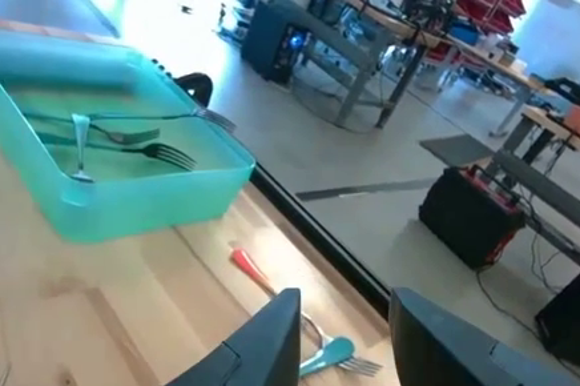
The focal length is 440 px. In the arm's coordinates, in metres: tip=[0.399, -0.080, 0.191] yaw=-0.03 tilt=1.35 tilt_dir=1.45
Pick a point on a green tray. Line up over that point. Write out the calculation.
Green tray: at (177, 187)
Going straight down, the gripper lands: below the picture
Error right in the picture ≈ -0.083 m
Error up in the picture ≈ 0.251 m
Picture right, in the arm's axes = (cos(yaw), sin(yaw)) = (cos(-0.03), sin(-0.03)) = (1.000, -0.030)
Picture up, in the arm's axes = (-sin(yaw), cos(yaw)) = (0.030, 1.000)
Move = error right × picture right + error up × picture up = -0.083 × (1.000, -0.030) + 0.251 × (0.030, 1.000) = (-0.075, 0.253) m
Goal = tip + move = (0.399, -0.080) + (-0.075, 0.253) = (0.324, 0.173) m
Length of the move = √((-0.075)² + 0.253²) = 0.264 m
Already lined up (within 0.02 m)? 0.264 ≥ 0.02, so no
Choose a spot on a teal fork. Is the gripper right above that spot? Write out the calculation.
Teal fork: at (330, 357)
Going straight down, the gripper lands: below the picture
Error right in the picture ≈ 0.081 m
Error up in the picture ≈ 0.163 m
Picture right, in the arm's axes = (cos(yaw), sin(yaw)) = (cos(-0.03), sin(-0.03)) = (1.000, -0.030)
Picture up, in the arm's axes = (-sin(yaw), cos(yaw)) = (0.030, 1.000)
Move = error right × picture right + error up × picture up = 0.081 × (1.000, -0.030) + 0.163 × (0.030, 1.000) = (0.086, 0.161) m
Goal = tip + move = (0.399, -0.080) + (0.086, 0.161) = (0.485, 0.081) m
Length of the move = √(0.086² + 0.161²) = 0.183 m
Lined up (within 0.02 m)? 0.183 ≥ 0.02, so no
